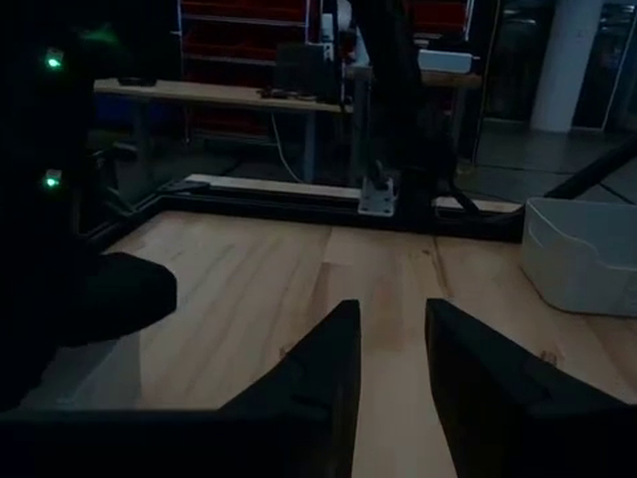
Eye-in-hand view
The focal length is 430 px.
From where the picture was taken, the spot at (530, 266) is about 469 mm away.
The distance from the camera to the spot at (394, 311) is 411 mm.
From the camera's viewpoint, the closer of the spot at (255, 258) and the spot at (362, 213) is the spot at (255, 258).
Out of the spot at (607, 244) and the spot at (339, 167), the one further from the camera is the spot at (339, 167).
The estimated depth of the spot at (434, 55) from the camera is 2292 mm.
